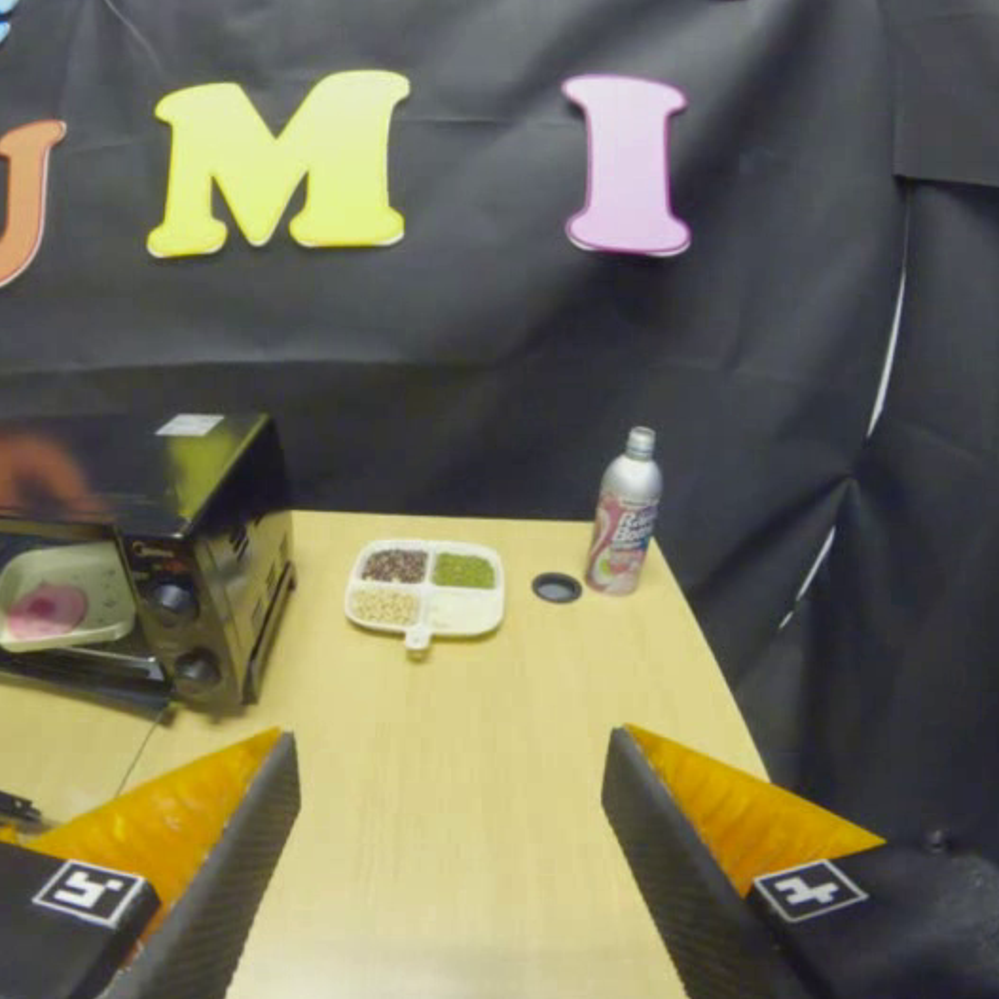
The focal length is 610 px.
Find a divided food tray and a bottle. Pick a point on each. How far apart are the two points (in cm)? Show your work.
Divided food tray: at (399, 601), depth ≈ 59.6 cm
Bottle: at (634, 478), depth ≈ 58.1 cm
Gap in the image plane ≈ 27.0 cm
Depth gap = 59.6 - 58.1 = 1.5 cm
Straight-line distance = √(gap in the image plane² + depth gap²) = √(27.0² + 1.5²) = 27.0 cm
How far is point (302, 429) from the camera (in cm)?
81.5
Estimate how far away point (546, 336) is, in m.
0.76
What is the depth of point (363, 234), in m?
0.70
